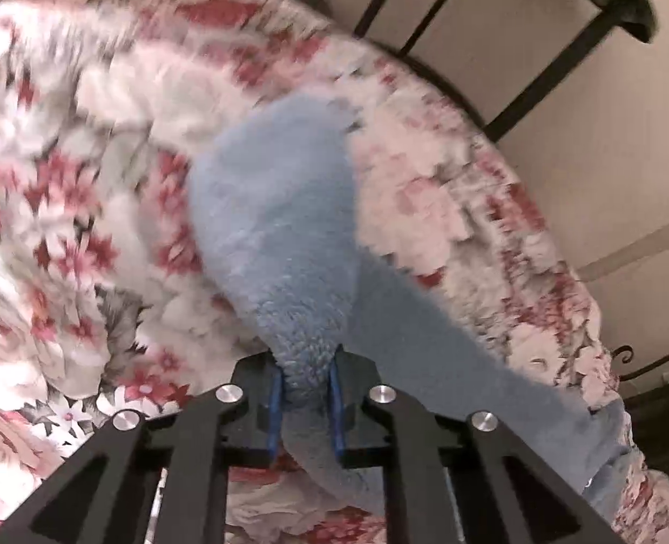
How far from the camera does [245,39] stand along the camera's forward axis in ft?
0.609

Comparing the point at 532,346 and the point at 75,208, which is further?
the point at 532,346

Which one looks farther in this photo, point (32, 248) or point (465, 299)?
point (465, 299)

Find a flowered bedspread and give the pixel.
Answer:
(12,196)

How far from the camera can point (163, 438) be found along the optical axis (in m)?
0.063

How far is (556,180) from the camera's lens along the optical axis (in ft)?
1.862

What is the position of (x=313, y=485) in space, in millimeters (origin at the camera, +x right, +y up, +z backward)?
(-8, -117, -152)

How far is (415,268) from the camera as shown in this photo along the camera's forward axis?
200 millimetres

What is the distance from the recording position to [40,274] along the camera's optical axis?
97mm

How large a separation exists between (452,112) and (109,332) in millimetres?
293

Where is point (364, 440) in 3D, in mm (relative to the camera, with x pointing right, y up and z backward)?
(8, -39, -70)

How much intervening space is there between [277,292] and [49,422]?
121mm

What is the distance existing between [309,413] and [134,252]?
0.307 feet

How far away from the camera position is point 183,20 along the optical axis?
16.5 cm

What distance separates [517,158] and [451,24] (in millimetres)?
309

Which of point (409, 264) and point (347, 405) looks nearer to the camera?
point (347, 405)

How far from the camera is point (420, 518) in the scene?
4.4cm

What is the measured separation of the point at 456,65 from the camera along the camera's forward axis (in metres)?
0.539
